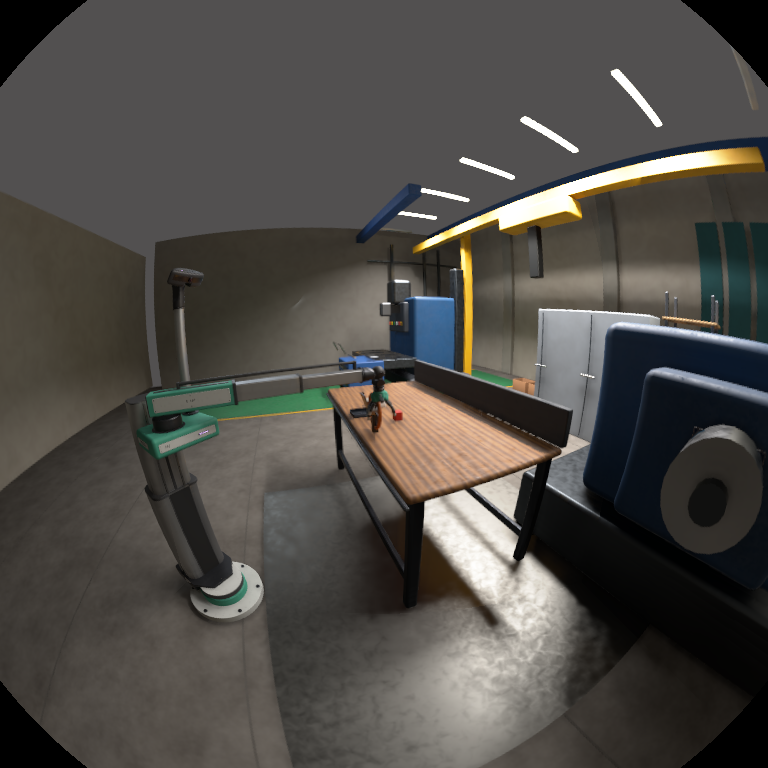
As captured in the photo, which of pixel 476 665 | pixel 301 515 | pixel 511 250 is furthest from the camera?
pixel 511 250

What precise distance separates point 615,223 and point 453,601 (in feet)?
21.823

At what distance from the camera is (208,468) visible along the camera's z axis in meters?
2.778

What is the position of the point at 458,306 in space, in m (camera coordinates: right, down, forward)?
(1.592, -1.656, 5.965)

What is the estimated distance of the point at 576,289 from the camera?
17.275ft

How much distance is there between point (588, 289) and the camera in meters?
4.961

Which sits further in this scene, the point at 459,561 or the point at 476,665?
the point at 459,561

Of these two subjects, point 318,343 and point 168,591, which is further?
point 318,343

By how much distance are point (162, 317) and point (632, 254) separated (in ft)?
36.529

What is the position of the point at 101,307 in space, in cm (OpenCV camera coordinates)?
(-632.8, -171.4, 420.3)

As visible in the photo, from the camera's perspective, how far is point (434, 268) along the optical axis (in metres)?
8.677

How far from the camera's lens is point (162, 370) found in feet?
21.528

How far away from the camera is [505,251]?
705.4 centimetres

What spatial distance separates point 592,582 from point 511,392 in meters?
1.391

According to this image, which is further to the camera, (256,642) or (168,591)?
(168,591)

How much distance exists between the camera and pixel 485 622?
1.128 meters

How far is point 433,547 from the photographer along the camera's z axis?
1780 mm

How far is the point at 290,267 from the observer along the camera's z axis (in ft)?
23.861

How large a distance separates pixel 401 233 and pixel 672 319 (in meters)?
7.742

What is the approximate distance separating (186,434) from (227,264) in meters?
7.427

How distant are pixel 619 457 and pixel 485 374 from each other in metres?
6.584

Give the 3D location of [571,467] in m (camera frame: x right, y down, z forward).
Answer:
(1.429, 0.636, 1.850)

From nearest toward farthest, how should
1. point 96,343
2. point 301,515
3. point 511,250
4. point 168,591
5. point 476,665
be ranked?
point 476,665 → point 168,591 → point 301,515 → point 96,343 → point 511,250
